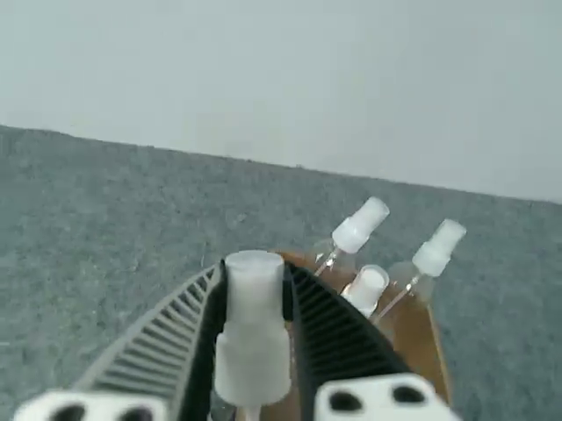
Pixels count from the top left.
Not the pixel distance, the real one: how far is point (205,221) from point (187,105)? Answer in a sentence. The Euclidean distance from point (205,221) to point (187,105) measures 17 cm.
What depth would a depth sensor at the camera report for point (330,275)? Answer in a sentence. The range from the camera to point (330,275) is 37 cm.
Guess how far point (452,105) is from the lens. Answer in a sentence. Point (452,105) sits 56 cm from the camera.
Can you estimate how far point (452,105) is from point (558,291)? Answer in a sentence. The distance separating point (558,291) and point (452,105) is roughly 30 cm.
